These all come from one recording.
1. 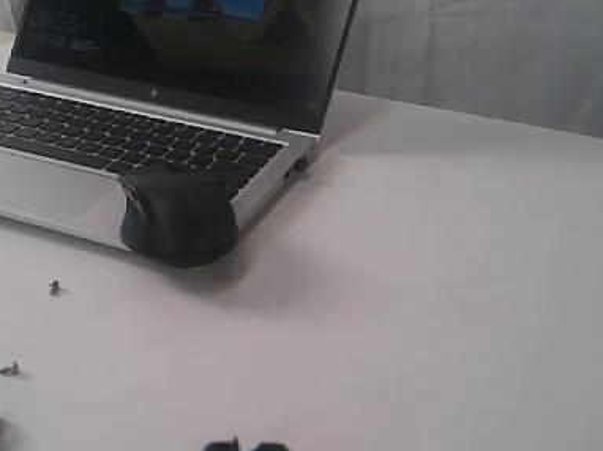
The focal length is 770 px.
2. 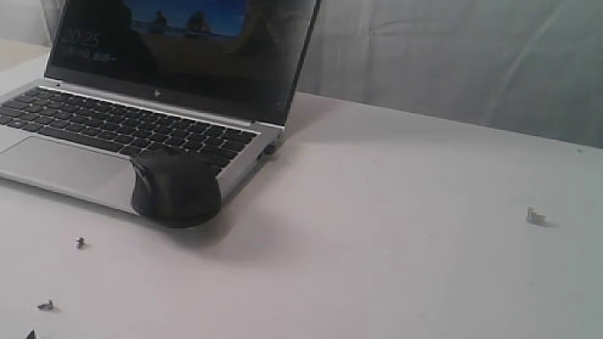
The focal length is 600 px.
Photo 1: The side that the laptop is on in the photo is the left.
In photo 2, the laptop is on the left.
